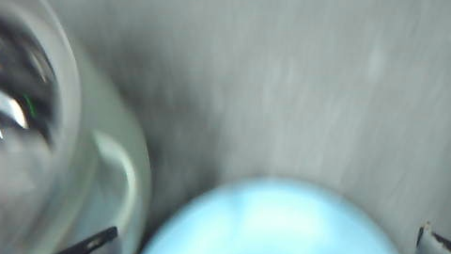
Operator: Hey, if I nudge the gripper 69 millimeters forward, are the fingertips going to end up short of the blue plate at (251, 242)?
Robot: yes
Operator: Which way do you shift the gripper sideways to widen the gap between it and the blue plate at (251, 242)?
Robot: right
